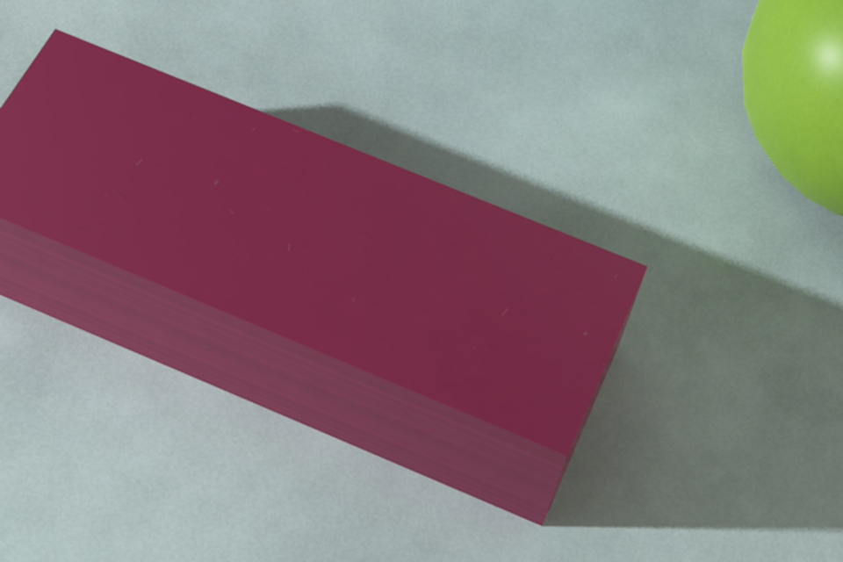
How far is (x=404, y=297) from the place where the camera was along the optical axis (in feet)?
1.159

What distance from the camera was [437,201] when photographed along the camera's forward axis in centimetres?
36.5

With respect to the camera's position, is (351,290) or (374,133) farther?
(374,133)

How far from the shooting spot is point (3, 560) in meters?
0.358

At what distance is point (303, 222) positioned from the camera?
36.0 centimetres

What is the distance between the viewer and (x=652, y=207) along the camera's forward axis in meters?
0.412

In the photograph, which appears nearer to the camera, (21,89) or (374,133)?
(21,89)

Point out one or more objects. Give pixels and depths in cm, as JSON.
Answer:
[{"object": "block", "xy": [306, 274], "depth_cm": 35.4}]

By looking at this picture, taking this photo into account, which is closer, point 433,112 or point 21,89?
point 21,89

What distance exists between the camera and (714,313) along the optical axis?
0.399m

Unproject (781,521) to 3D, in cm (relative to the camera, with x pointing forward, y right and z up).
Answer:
(37.5, 7.7, -5.1)

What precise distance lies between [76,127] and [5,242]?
28 millimetres

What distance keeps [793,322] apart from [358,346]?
11.0 centimetres

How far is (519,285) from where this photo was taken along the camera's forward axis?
14.04 inches

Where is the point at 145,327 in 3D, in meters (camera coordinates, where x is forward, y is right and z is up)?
(0.370, -0.058, -0.010)

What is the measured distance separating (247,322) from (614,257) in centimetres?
7.7

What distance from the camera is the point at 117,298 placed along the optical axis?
0.364 m
